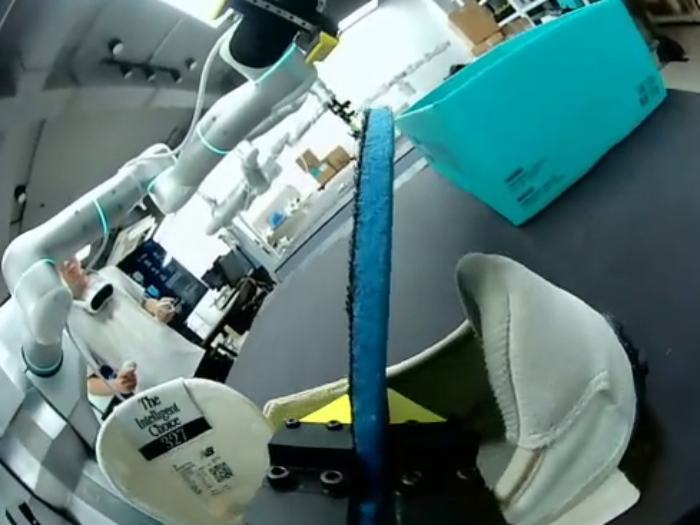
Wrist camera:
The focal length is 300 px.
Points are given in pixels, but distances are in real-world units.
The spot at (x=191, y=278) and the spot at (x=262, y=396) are 2.67 m apart.
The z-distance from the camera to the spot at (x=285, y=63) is 0.41 m.
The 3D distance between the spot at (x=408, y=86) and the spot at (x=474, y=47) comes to 1.62 m.
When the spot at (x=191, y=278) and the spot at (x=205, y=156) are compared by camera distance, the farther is the spot at (x=191, y=278).
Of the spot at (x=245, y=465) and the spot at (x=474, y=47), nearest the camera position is the spot at (x=245, y=465).
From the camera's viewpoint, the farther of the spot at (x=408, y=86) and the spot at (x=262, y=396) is the spot at (x=408, y=86).
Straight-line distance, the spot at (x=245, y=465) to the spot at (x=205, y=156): 0.60 m.
